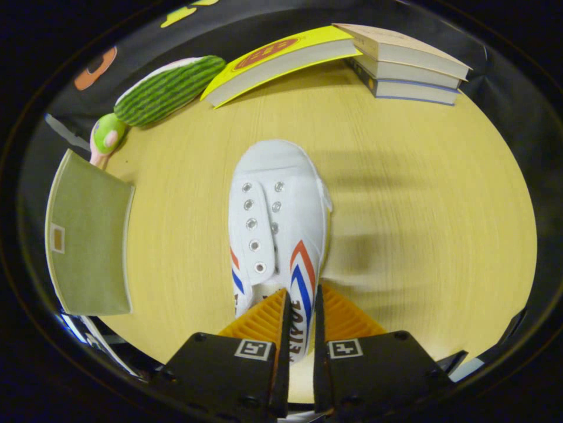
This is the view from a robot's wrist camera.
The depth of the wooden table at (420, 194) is 15.7cm.
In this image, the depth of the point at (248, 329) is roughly 8.6cm.
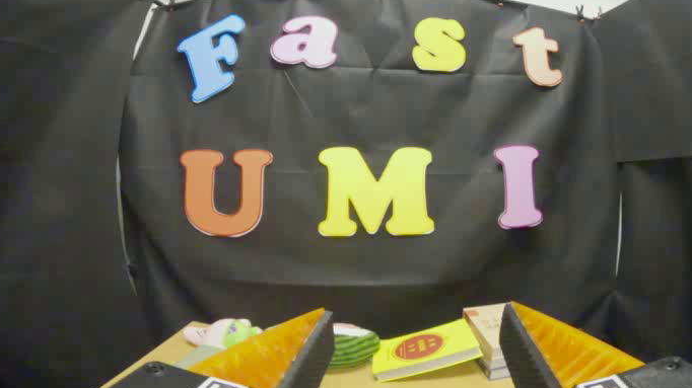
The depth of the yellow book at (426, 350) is 71.9cm.
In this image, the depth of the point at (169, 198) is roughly 101.1cm.
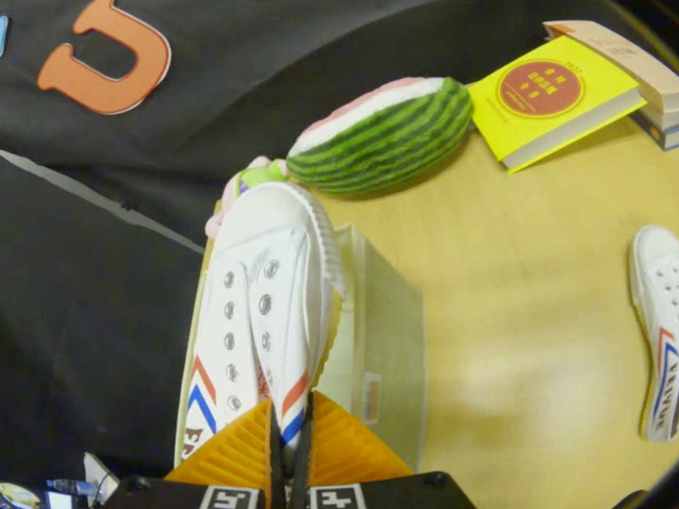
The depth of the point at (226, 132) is 61.9cm.
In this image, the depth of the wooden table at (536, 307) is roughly 27.6cm.
